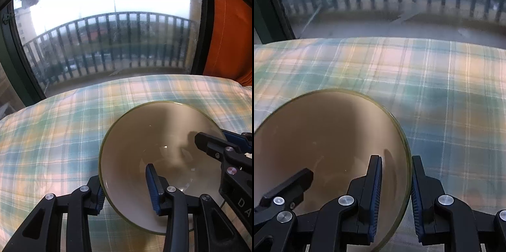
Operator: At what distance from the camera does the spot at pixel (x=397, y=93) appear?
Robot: 22.7 cm
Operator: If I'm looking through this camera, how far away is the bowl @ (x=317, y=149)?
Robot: 15.9 cm
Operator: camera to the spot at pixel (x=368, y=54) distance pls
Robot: 26.8 cm
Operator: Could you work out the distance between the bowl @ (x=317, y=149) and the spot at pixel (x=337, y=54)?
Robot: 17.2 cm
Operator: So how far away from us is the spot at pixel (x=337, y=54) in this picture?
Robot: 27.7 cm
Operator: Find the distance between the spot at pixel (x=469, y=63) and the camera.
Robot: 23.4 cm
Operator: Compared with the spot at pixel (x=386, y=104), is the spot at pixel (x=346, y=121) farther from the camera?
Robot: No
